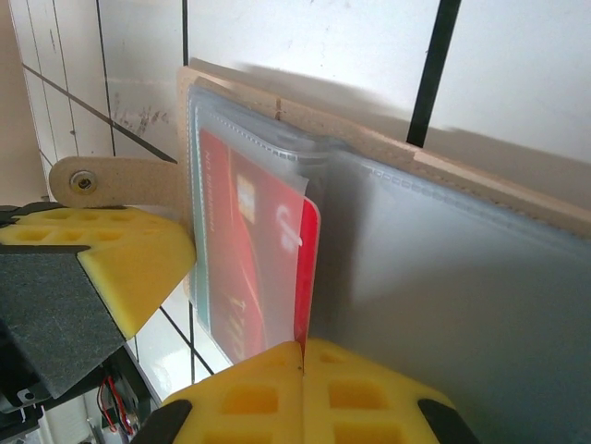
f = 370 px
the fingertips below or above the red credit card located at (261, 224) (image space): below
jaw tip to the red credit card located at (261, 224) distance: 1.4in
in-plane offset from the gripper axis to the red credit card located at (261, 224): 0.4in to the left / 1.2in up
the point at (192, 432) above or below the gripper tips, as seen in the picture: below
